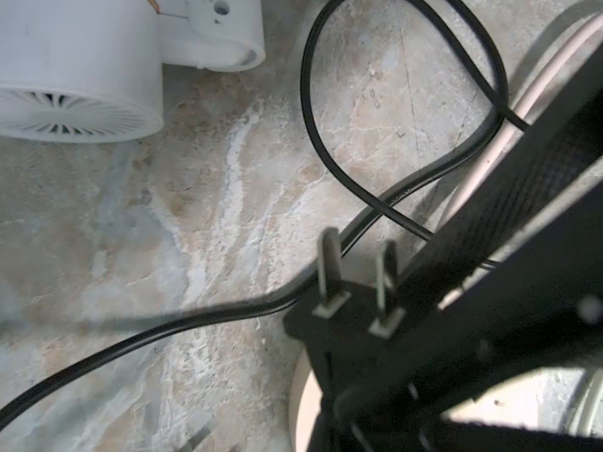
- Quick one: depth of pixel (x=256, y=146)? (in meters) Roughly is fine. Return JSON.
- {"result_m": 0.19}
- how far away is pixel (x=178, y=59) from the camera in this shot
(in meters) Roughly is fine. Return JSON.
- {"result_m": 0.16}
- what is distance of pixel (x=474, y=78) to the camera
(in meters) Roughly is fine. Return JSON.
- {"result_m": 0.20}
- Please determine how far apart pixel (x=474, y=78) and pixel (x=178, y=59) are. (in meters) Roughly is fine. Return JSON.
- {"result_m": 0.14}
- How far does the camera sit from pixel (x=159, y=264)? (in meters) Roughly is fine. Return JSON.
- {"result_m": 0.19}
- whats closer to the camera pixel (x=97, y=107) or pixel (x=179, y=77)
Return JSON.
- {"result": "pixel (x=97, y=107)"}
